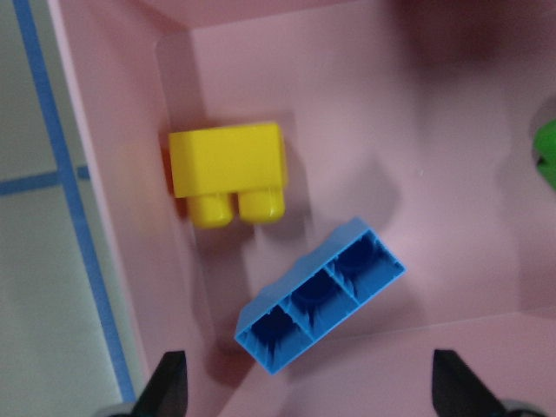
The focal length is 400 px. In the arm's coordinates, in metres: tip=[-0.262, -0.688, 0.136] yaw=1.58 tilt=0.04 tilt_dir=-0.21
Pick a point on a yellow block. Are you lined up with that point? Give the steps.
Yellow block: at (219, 162)
Spot straight below the gripper: (299, 267)
Error right in the image ~ -0.050 m
Error up in the image ~ 0.073 m
Image right, in the arm's axes = (cos(yaw), sin(yaw)) = (cos(1.58), sin(1.58)) = (-0.009, 1.000)
Image up, in the arm's axes = (-sin(yaw), cos(yaw)) = (-1.000, -0.009)
Move = error right * image right + error up * image up = -0.050 * (-0.009, 1.000) + 0.073 * (-1.000, -0.009) = (-0.073, -0.051) m
New position = tip + move = (-0.262, -0.688) + (-0.073, -0.051) = (-0.335, -0.739) m
Distance to move = sqrt((-0.073)**2 + (-0.051)**2) = 0.089 m
Lined up (within 0.02 m)? 0.089 >= 0.02, so no
